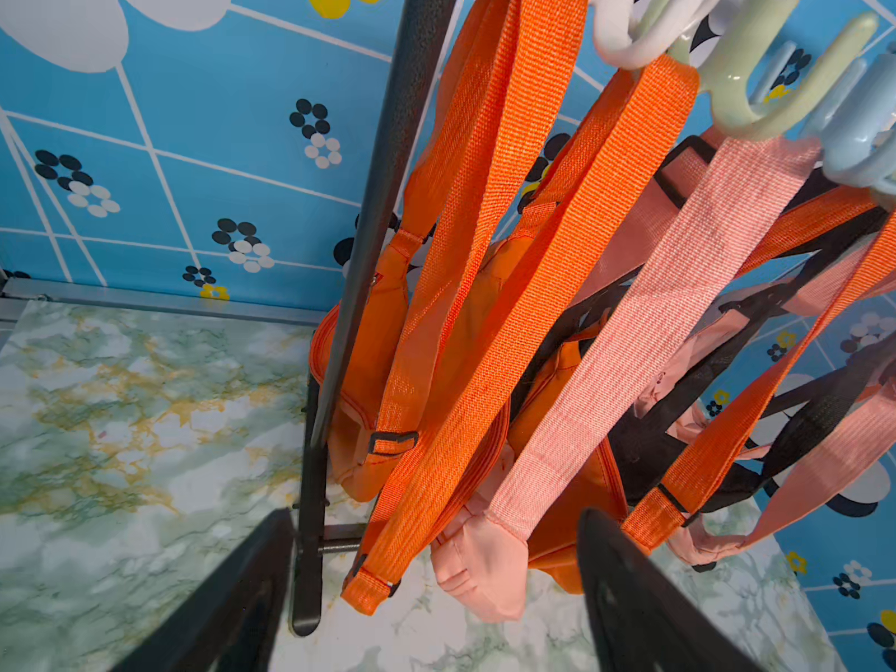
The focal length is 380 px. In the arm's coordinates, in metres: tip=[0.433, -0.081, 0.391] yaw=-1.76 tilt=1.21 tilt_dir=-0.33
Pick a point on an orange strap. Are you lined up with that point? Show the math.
Orange strap: pixel (512, 290)
Where the gripper would land if lowered vertically: (287, 627)
Error right in the image ~ 0.045 m
Error up in the image ~ 0.103 m
Image right, in the arm's axes = (cos(yaw), sin(yaw)) = (cos(-1.76), sin(-1.76)) = (-0.188, -0.982)
Image up, in the arm's axes = (-sin(yaw), cos(yaw)) = (0.982, -0.188)
Move = error right * image right + error up * image up = 0.045 * (-0.188, -0.982) + 0.103 * (0.982, -0.188) = (0.093, -0.064) m
New position = tip + move = (0.433, -0.081) + (0.093, -0.064) = (0.526, -0.145) m
Distance to move = sqrt(0.093**2 + (-0.064)**2) = 0.113 m
Lined up (within 0.02 m)? 0.113 >= 0.02, so no
